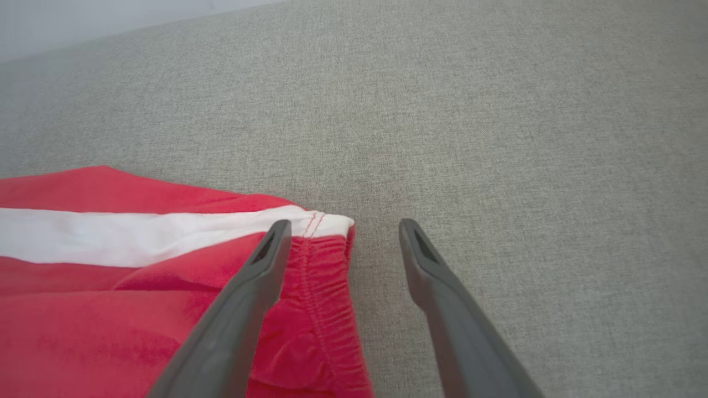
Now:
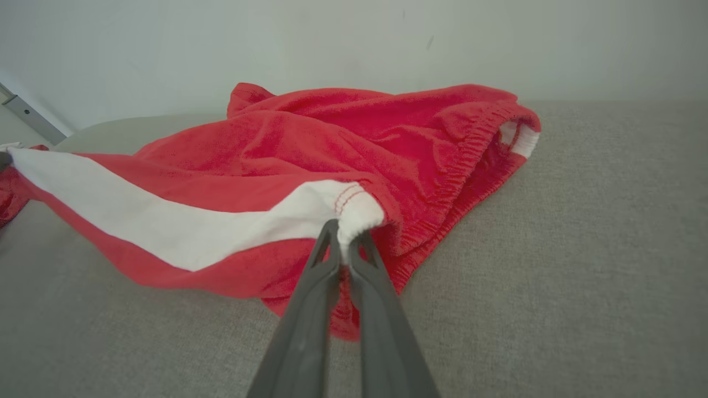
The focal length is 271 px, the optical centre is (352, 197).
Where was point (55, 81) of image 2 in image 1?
out of view
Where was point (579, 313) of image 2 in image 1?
[369, 145]
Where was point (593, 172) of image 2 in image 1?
[396, 41]
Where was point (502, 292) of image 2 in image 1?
[316, 144]
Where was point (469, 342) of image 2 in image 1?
[291, 184]
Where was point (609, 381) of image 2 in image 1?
[385, 183]
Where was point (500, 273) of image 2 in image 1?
[315, 131]
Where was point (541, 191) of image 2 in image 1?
[353, 64]
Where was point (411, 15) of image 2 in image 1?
out of view
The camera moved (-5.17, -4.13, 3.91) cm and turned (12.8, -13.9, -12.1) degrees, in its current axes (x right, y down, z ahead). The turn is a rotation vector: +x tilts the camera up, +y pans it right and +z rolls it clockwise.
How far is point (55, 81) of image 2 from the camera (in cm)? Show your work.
Same point in image 1: out of view, so can't triangulate
Depth by eye ≈ 62.9 cm
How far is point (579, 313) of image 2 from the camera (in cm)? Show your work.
Same point in image 1: (369, 145)
Lens distortion: too large to triangulate
Depth by eye ≈ 11.9 cm
